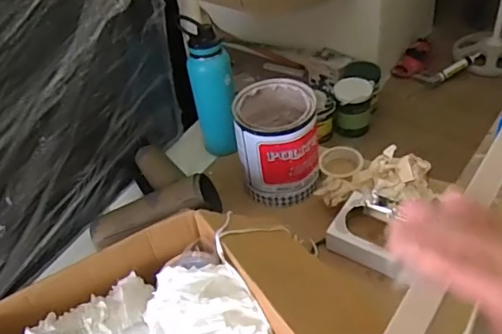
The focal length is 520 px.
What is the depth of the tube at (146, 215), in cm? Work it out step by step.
Opposite edges: (90, 231), (217, 190)
Physical size ≈ 25.1 cm
Size in pixels = sqrt((217 - 90)^2 + (231 - 190)^2) = 133 px
Depth = focal length * physical size / size in pixels = 520 * 25.1 / 133 = 98.1 cm
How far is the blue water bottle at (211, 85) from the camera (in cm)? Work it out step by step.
Opposite edges: (200, 22), (224, 155)
Physical size ≈ 28.6 cm
Size in pixels = sqrt((224 - 200)^2 + (155 - 22)^2) = 135 px
Depth = focal length * physical size / size in pixels = 520 * 28.6 / 135 = 110.2 cm
